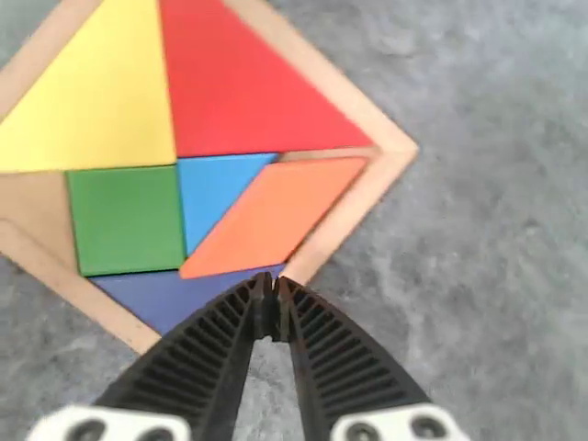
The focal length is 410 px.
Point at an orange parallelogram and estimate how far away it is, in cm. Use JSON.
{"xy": [276, 212], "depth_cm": 14.8}
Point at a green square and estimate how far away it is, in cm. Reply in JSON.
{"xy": [125, 219], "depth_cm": 14.1}
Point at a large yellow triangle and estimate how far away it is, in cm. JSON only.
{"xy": [102, 102], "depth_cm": 13.7}
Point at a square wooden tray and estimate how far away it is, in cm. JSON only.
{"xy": [387, 149], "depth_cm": 15.0}
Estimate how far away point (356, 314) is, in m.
0.162
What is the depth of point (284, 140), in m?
0.145
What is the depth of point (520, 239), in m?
0.168
